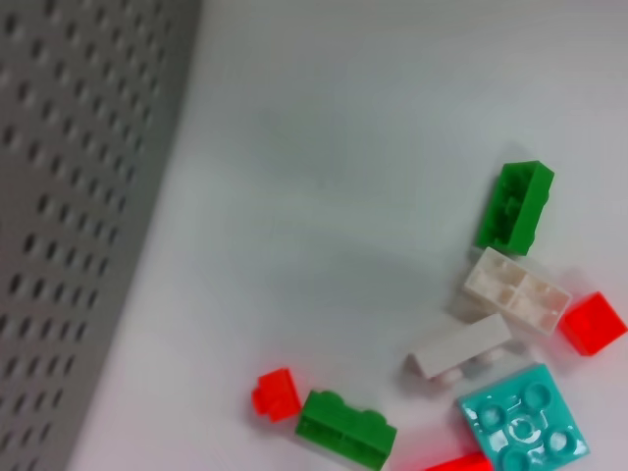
- am i right that pixel [34, 247] is further from camera than pixel [210, 419]
(Y/N)
= N.
- From the camera, how far is pixel [406, 211]? Use cm. Number only.
= 21.9
- Would pixel [545, 338] be more than 10 centimetres from the camera in this shot? (Y/N)
= Y.
- Pixel [435, 150] to pixel [406, 211], how far? Use cm. Number only.
= 2.5
- Where along the depth axis is pixel [435, 150], counting from the camera? Use cm. Number only.
= 22.1
- Length of the straight line joining pixel [545, 338] and pixel [34, 247]? Use cm. Number only.
= 16.0
